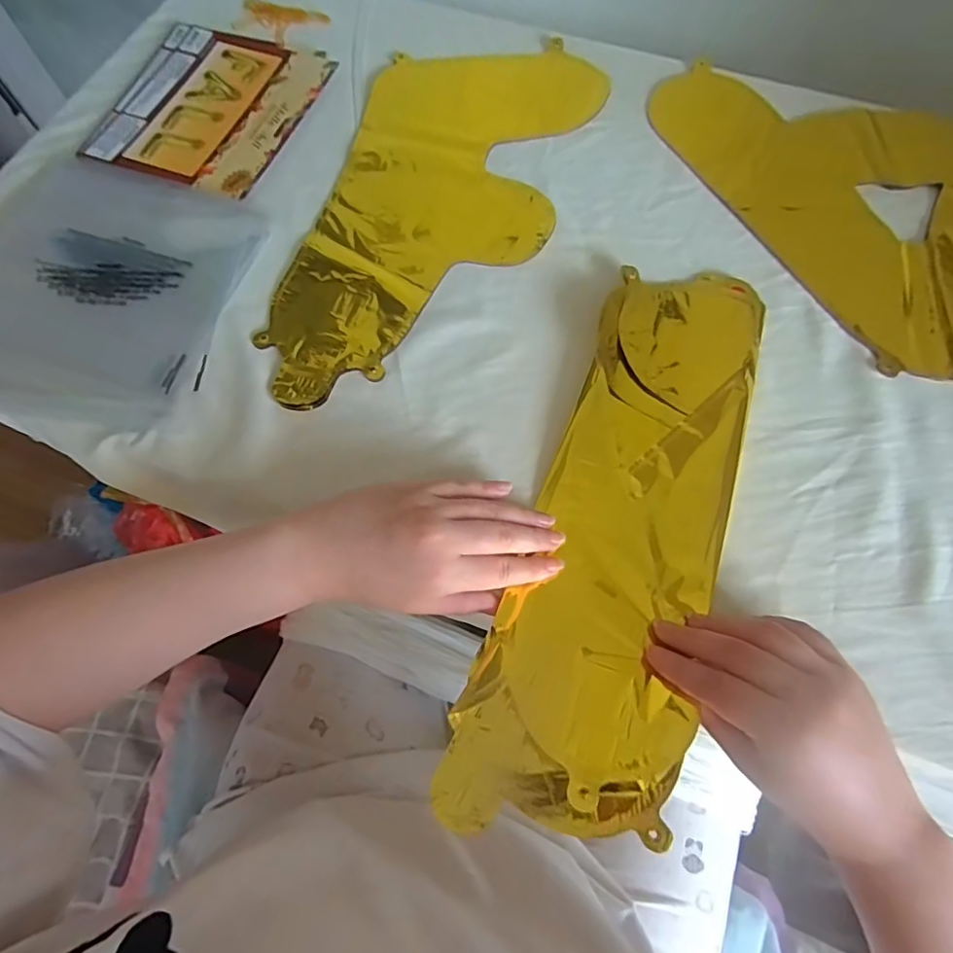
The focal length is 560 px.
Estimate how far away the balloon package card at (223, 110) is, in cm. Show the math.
Edges: (79, 154), (336, 64)
Actual span ~ 25.3 cm
Span in pixels = sqrt((336 - 79)**2 + (154 - 64)**2) = 272 px
Distance from the camera = focal length * actual span / span in pixels = 560 * 25.3 / 272 = 52.1 cm
